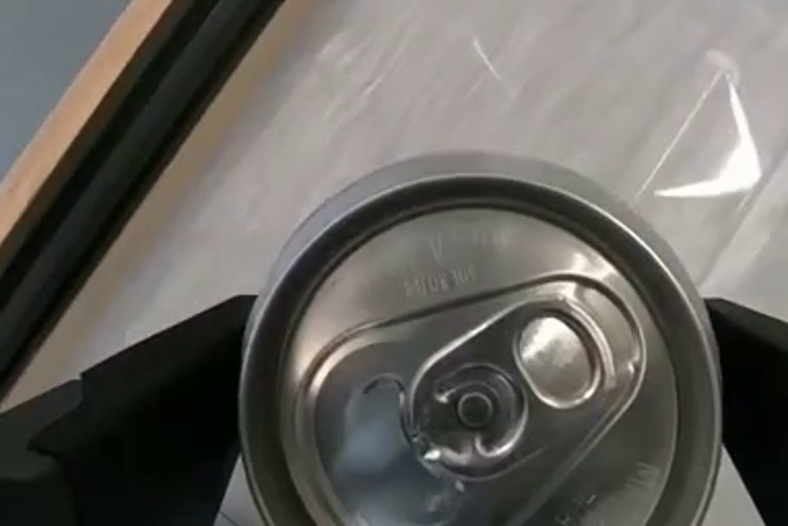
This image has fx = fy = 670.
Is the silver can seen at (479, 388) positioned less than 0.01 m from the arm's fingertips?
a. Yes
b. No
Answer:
b
